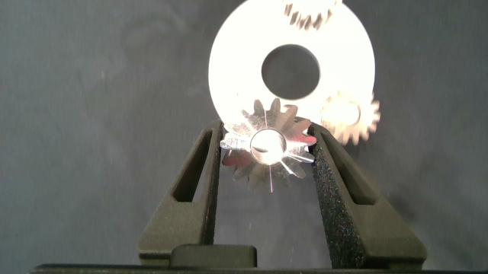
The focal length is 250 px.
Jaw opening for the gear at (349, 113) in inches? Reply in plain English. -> From the image, the width of the gear at (349, 113) is estimated at 1.7 in.
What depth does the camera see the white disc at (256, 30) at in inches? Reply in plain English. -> The white disc at (256, 30) has a depth from the camera of 8.2 in.
